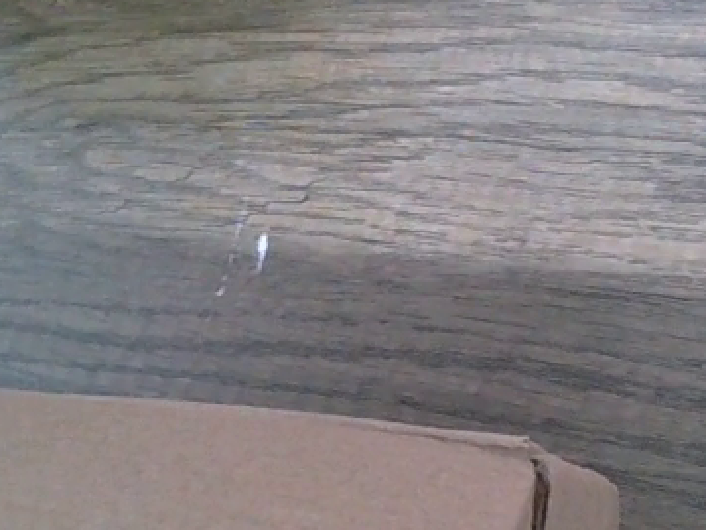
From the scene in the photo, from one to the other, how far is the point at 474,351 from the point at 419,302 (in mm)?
22

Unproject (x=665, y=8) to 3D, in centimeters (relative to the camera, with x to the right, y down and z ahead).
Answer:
(8.9, -7.3, 21.6)

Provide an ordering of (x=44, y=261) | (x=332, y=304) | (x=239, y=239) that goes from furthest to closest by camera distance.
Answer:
(x=44, y=261) → (x=239, y=239) → (x=332, y=304)

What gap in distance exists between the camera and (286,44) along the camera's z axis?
26.8cm

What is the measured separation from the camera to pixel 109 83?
0.295 metres

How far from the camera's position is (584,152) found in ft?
0.689

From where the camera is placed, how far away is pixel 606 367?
18.6 centimetres

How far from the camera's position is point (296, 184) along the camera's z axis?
0.245 m

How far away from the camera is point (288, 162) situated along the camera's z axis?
249 mm

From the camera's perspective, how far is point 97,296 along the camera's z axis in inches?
10.28

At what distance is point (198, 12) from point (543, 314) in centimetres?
17.2

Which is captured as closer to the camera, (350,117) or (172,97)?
(350,117)

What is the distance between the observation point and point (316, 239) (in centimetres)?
23.5

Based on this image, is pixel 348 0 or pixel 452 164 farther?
pixel 348 0

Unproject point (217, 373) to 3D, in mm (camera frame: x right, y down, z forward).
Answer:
(-39, 32, 231)

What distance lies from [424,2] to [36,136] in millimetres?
149

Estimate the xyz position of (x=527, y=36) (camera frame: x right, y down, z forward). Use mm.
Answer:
(52, -68, 231)

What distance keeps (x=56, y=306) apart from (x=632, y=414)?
188 millimetres

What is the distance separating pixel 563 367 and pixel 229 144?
5.25 inches

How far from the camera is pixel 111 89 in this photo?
0.294 meters

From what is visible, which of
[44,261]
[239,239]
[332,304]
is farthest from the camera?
[44,261]

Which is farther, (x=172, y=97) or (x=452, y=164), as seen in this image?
(x=172, y=97)

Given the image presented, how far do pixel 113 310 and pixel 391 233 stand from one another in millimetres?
95
